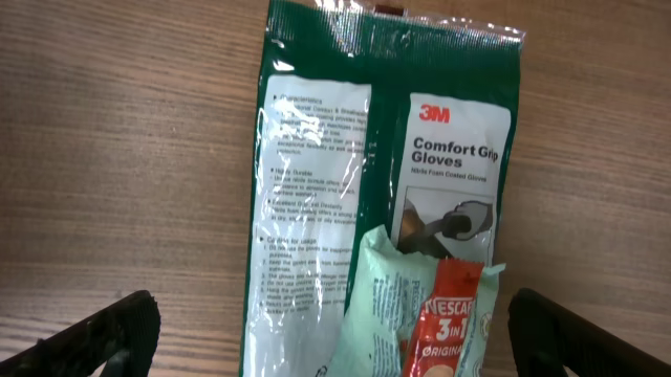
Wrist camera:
The camera sees the spot at <111, 135> at a depth of 16.6 cm.
The camera sees the spot at <124, 66> at a depth of 16.4 cm.
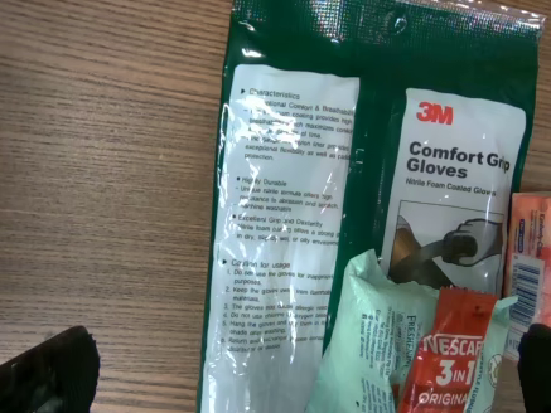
The camera sees the spot at <351, 233> at a depth of 17.1 cm.
The camera sees the spot at <125, 369> at a depth of 18.3 cm.
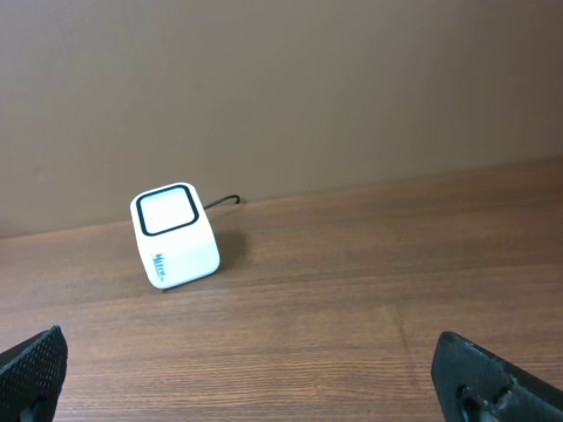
The camera sees the spot at <426, 27> at a depth of 52.5 cm.
The camera sees the spot at <495, 346> at a depth of 31.6 cm.
